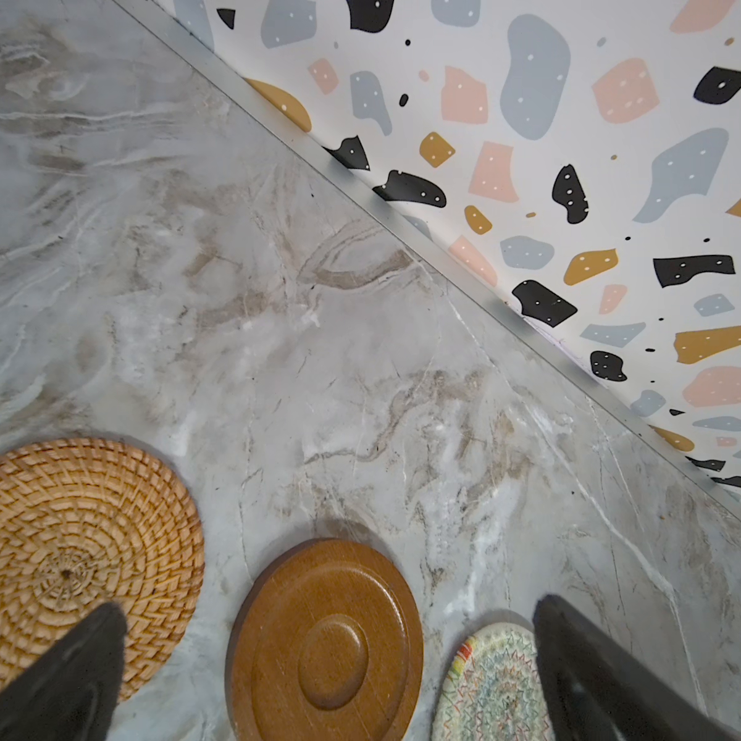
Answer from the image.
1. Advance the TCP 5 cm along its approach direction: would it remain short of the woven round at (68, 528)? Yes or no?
Yes.
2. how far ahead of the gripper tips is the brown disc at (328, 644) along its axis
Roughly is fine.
3 in.
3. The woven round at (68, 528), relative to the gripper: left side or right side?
Left.
